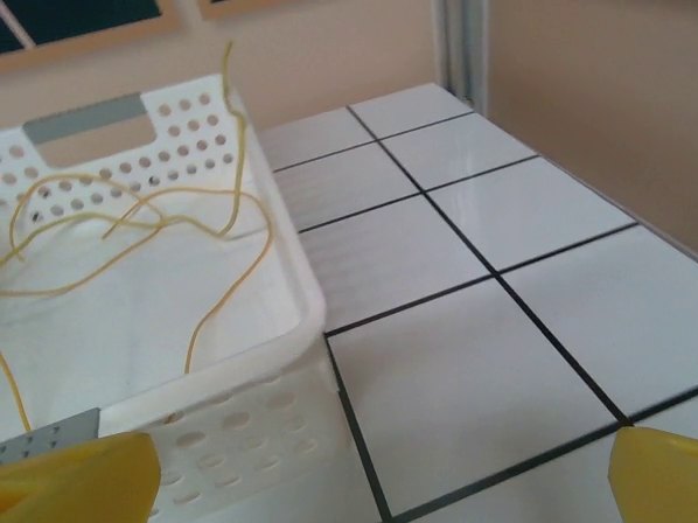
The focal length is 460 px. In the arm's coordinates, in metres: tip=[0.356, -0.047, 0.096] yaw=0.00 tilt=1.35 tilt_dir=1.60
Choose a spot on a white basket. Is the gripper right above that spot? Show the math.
White basket: at (102, 344)
Where the gripper would land: below the picture
Offset right in the picture: about -0.169 m
Offset up in the picture: about 0.128 m
Picture right, in the arm's axes = (cos(yaw), sin(yaw)) = (cos(0.00), sin(0.00)) = (1.000, 0.000)
Picture up, in the arm's axes = (-sin(yaw), cos(yaw)) = (0.000, 1.000)
Move = offset right * picture right + offset up * picture up = -0.169 * (1.000, 0.000) + 0.128 * (0.000, 1.000) = (-0.169, 0.128) m
Target = tip + move = (0.356, -0.047) + (-0.169, 0.128) = (0.187, 0.081) m
Length of the move = sqrt((-0.169)^2 + 0.128^2) = 0.212 m
Lined up (within 0.02 m)? 0.212 >= 0.02, so no
